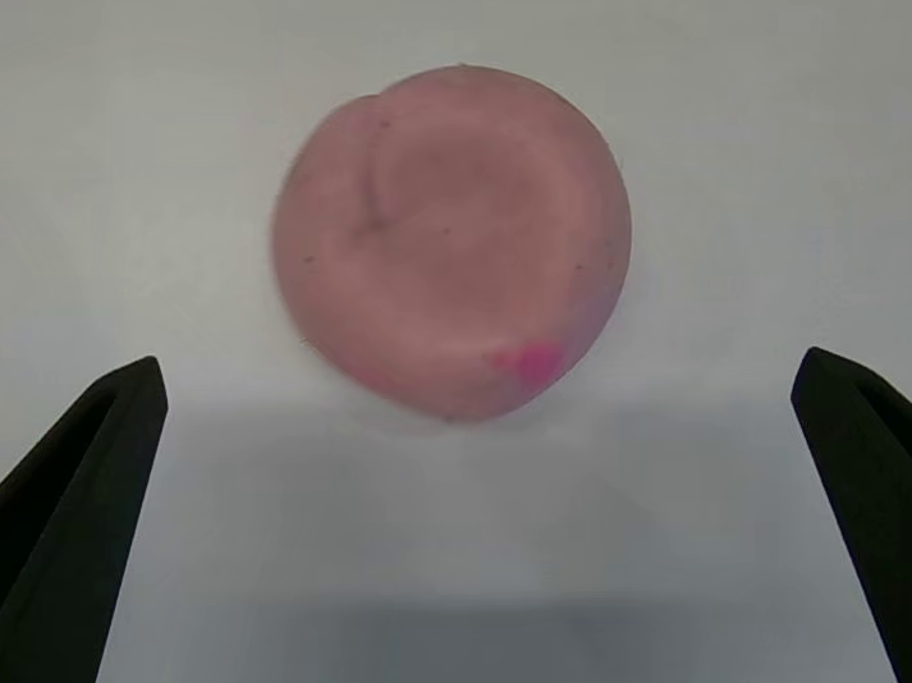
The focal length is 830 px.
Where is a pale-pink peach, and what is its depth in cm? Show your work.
Location: (454, 228)
Endpoints: (376, 390), (530, 81)
Size in pixels = sqrt((530 - 376)**2 + (390 - 81)**2) = 345 px
Actual size ~ 8.0 cm
Depth = focal length * actual size / size in pixels = 830 * 8.0 / 345 = 19.2 cm
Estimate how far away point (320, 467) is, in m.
0.225
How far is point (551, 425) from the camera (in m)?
0.226
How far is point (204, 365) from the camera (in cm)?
22.3
